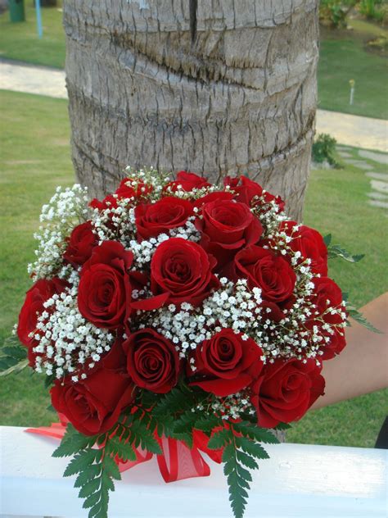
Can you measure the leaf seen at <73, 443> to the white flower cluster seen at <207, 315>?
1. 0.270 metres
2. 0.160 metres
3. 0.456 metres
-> 2
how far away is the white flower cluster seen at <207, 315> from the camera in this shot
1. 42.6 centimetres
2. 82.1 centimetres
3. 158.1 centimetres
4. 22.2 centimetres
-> 2
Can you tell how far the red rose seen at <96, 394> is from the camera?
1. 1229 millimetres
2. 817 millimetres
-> 2
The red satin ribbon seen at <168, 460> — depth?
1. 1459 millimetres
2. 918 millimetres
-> 2
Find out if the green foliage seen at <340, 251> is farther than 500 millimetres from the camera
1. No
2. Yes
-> 2
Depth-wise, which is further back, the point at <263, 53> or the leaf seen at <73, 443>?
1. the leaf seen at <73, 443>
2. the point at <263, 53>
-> 2
